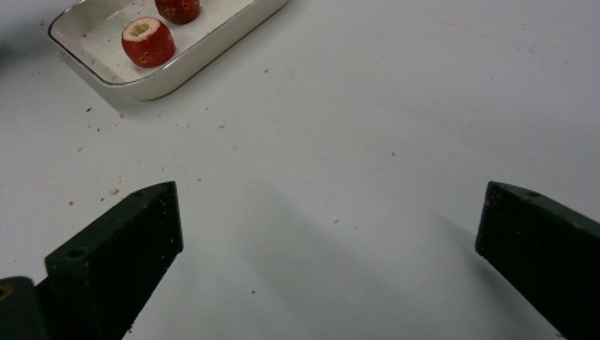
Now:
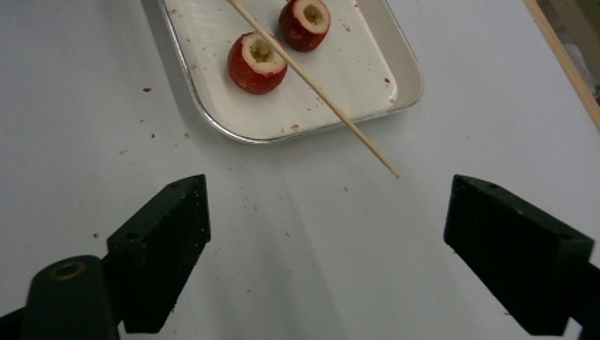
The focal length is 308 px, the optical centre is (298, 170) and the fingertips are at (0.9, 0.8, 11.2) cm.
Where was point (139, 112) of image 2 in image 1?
[86, 123]
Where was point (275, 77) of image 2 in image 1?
[156, 36]
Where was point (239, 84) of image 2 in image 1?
[142, 63]
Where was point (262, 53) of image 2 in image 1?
[141, 30]
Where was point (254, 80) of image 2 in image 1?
[142, 48]
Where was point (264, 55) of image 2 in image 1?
[143, 30]
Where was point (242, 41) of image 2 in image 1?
[123, 33]
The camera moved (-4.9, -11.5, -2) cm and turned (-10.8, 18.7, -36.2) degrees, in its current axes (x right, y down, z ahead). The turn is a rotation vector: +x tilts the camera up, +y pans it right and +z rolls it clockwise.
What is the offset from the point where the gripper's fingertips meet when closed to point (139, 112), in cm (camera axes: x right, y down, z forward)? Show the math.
Same point in image 1: (86, 123)
Lens distortion: small
With the camera's turn undone = (86, 123) rotated by (10.8, -18.7, 36.2) degrees = (-7, -179)
Shift in y = -179 - 112 = -291 px
Pixels from centre = -179 - 170 = -349 px
Depth = (focal length × move down - pixels from centre × move ahead) / shift = (308 × (-11.5) - (-349) × (-2)) / (-291) = (-3542 - 698) / (-291) = -4240 / (-291) = 14.6 cm
Right of the camera = (x - centre x) × depth / focal length = (139 - 298) × 14.6 / 308 = -7.5 cm
Down from the camera = (y - centre y) × depth / focal length = (112 - 170) × 14.6 / 308 = -2.7 cm
Offset = (right, down, depth) - fingertips = (-7.5, -2.7, 14.6) - (0.9, 0.8, 11.2) = (-8.4, -3.5, 3.4) cm
Between the fingers? no
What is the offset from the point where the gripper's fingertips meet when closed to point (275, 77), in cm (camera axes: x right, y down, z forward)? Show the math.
Same point in image 1: (156, 36)
Lens distortion: small
With the camera's turn undone = (156, 36) rotated by (10.8, -18.7, 36.2) degrees = (161, -193)
Shift in y = -193 - 77 = -270 px
Pixels from centre = -193 - 170 = -363 px
Depth = (focal length × move down - pixels from centre × move ahead) / shift = (308 × (-11.5) - (-363) × (-2)) / (-270) = (-3542 - 726) / (-270) = -4268 / (-270) = 15.8 cm
Right of the camera = (x - centre x) × depth / focal length = (275 - 298) × 15.8 / 308 = -1.2 cm
Down from the camera = (y - centre y) × depth / focal length = (77 - 170) × 15.8 / 308 = -4.8 cm
Offset = (right, down, depth) - fingertips = (-1.2, -4.8, 15.8) - (0.9, 0.8, 11.2) = (-2.1, -5.6, 4.6) cm
Between the fingers? no
